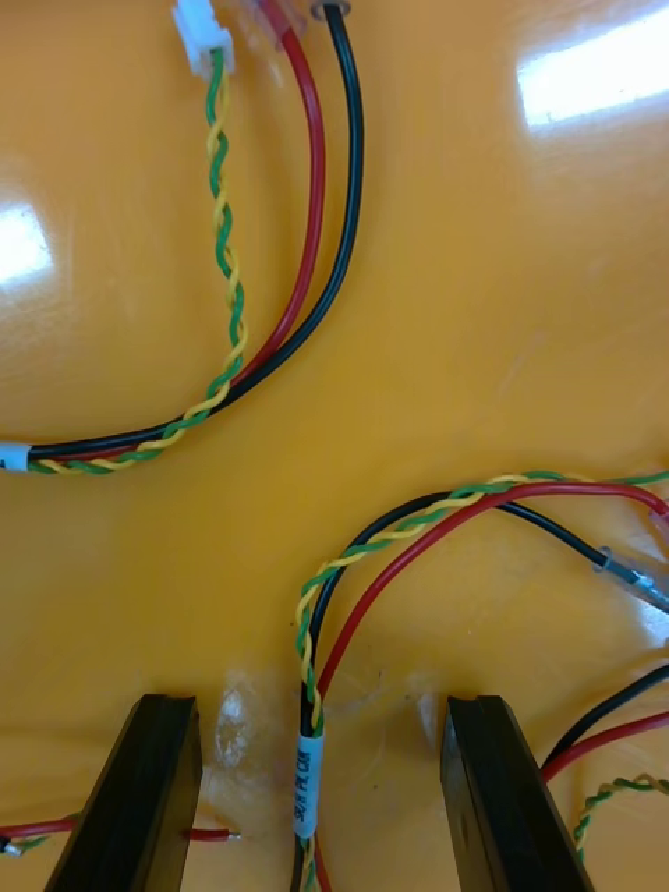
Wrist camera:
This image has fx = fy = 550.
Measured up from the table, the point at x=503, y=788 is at 0.020 metres.
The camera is 0.084 metres above the table.
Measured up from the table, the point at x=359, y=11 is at 0.000 metres.
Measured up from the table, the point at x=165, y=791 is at 0.019 metres.
